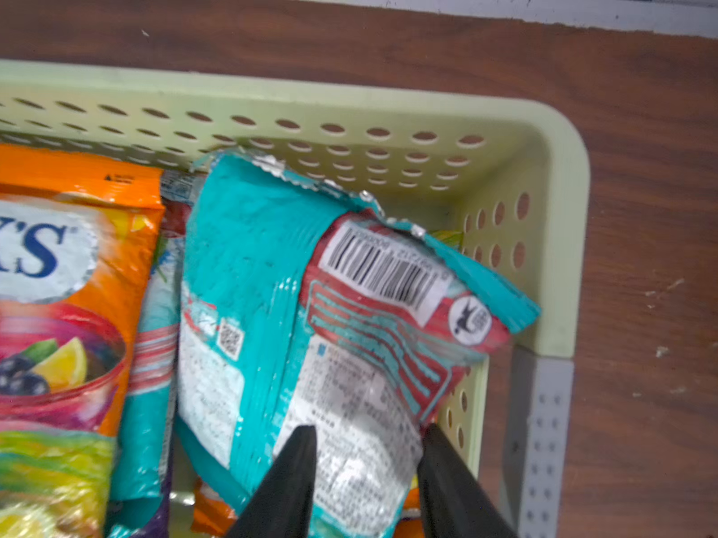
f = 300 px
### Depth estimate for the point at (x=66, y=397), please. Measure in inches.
4.2

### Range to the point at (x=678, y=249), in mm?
173

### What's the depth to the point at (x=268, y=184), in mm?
108

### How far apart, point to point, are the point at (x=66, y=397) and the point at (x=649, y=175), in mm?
293

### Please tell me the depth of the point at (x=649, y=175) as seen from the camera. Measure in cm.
17.4

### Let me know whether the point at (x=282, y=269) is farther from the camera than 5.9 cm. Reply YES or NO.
YES

